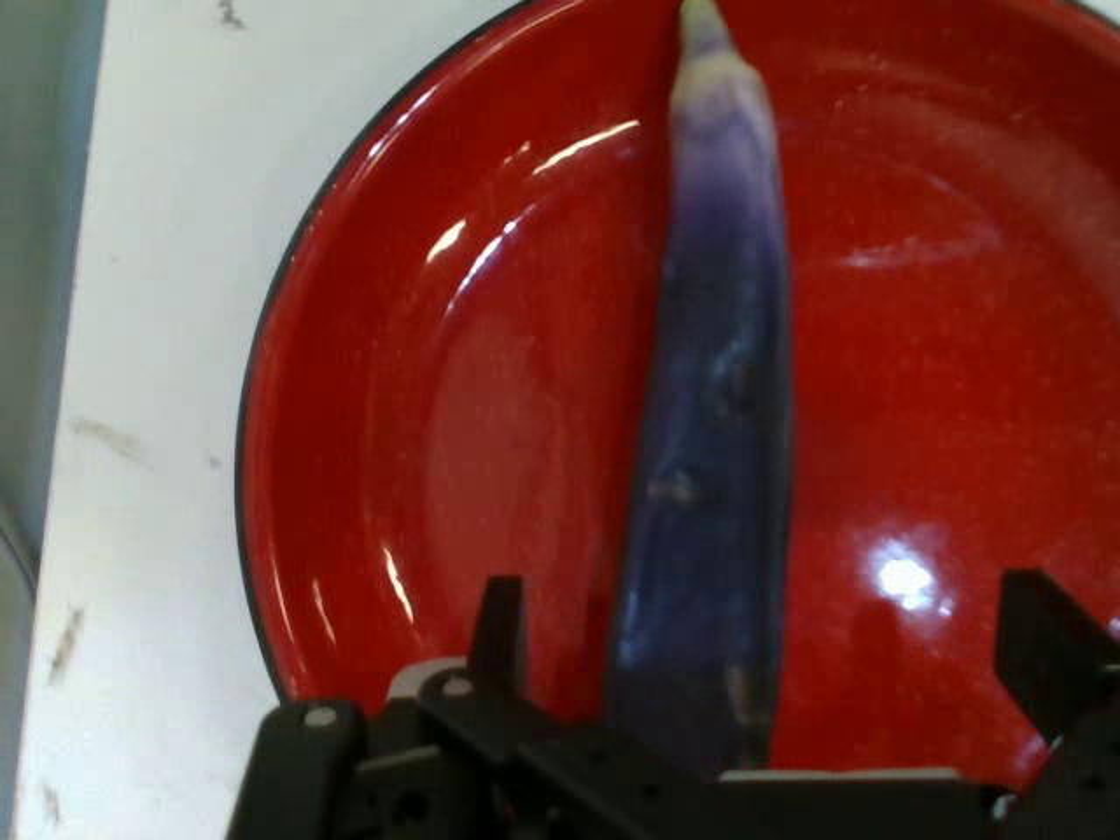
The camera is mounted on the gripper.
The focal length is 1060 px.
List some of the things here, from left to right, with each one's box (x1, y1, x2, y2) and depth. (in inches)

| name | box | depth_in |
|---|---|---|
| red plate | [238, 0, 1120, 782] | 10.7 |
| purple eggplant | [606, 0, 793, 777] | 8.5 |

